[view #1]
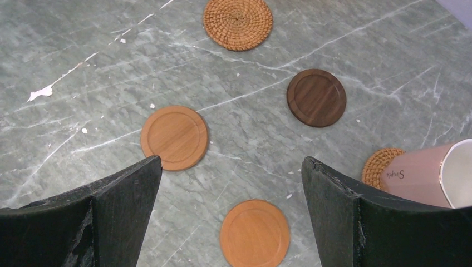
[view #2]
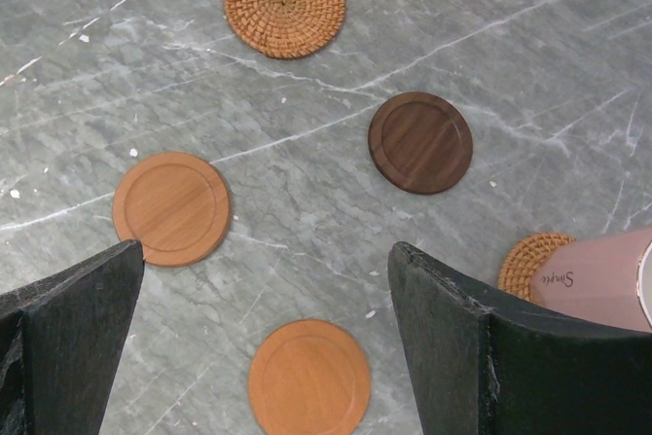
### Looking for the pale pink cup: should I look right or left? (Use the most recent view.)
right

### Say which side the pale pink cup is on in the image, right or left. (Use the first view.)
right

